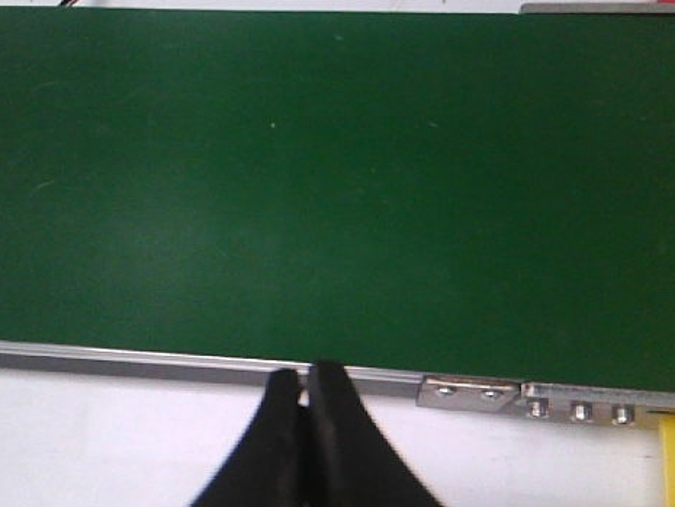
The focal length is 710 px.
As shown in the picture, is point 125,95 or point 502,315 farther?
point 125,95

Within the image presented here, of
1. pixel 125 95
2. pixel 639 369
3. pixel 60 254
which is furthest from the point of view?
pixel 125 95

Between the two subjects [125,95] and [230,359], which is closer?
[230,359]

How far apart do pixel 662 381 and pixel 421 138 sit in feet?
0.392

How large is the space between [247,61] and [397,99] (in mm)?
64

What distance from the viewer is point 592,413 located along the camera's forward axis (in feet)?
0.840

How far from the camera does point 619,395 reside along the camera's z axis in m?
0.246

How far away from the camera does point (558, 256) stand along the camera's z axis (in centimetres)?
26.3

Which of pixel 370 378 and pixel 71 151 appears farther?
pixel 71 151

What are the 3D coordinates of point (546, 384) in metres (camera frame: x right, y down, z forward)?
(0.070, 0.044, 0.248)

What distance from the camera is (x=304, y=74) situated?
290 mm

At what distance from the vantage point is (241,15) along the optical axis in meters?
0.299

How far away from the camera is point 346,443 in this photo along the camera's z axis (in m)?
0.088

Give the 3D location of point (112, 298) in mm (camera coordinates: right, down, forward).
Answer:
(-84, 17, 265)

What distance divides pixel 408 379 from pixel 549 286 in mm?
60

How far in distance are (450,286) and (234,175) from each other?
9.3 centimetres

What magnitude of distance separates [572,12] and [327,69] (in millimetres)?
101

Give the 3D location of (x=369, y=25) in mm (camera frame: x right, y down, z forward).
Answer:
(13, -95, 295)

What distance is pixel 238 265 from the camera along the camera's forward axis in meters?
0.267

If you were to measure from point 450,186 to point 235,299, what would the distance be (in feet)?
0.300

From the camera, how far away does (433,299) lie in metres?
0.260

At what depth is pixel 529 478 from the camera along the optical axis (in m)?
0.304

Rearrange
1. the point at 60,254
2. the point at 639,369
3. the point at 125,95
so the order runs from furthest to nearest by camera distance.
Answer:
the point at 125,95 > the point at 60,254 > the point at 639,369
